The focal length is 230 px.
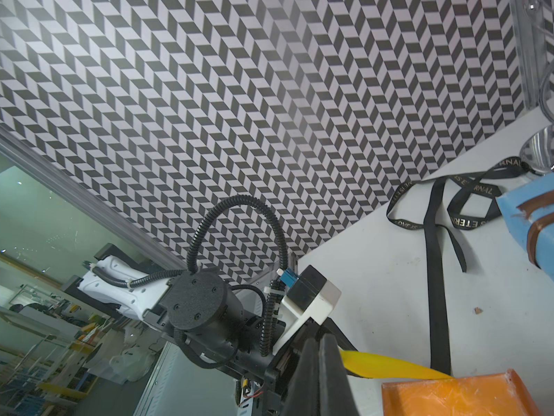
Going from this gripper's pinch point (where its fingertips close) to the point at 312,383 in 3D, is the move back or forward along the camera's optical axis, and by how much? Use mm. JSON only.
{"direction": "back", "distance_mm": 28}

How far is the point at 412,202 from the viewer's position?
1.654 ft

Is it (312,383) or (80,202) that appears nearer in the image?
(312,383)

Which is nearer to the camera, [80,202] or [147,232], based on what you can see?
[80,202]

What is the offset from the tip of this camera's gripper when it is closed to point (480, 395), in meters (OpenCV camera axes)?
(0.165, 0.101, 0.090)

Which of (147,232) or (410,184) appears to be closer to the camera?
(410,184)

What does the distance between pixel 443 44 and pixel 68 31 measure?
0.69 metres

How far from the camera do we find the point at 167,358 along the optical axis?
0.75 metres

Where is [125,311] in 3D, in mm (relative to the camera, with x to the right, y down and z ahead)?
(-196, 126, 323)

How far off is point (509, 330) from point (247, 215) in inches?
21.62

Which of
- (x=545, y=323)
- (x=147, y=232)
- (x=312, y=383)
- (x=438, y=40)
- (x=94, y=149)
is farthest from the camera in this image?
(x=147, y=232)

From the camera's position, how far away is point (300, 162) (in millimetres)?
555

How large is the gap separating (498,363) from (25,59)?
0.87 meters

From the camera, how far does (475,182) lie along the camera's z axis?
16.10 inches

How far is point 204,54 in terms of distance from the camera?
0.46m

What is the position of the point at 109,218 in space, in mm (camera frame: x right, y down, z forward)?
(-415, 27, 635)

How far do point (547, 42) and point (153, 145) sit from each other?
0.83m

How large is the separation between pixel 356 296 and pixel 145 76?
22.70 inches

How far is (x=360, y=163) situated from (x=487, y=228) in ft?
0.92

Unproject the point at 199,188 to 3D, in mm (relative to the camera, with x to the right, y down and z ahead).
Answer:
(-189, -45, 606)

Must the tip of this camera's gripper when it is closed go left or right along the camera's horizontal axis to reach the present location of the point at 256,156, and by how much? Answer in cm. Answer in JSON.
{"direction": "left", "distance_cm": 6.0}

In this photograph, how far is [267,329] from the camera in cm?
22.2

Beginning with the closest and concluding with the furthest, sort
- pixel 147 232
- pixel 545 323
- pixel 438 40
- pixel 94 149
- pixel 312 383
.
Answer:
pixel 312 383 < pixel 545 323 < pixel 438 40 < pixel 94 149 < pixel 147 232

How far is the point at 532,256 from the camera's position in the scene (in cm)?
25.6

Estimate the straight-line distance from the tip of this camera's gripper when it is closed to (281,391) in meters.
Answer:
0.16

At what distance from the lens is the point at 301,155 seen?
21.50 inches

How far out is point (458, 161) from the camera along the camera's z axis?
1.657ft
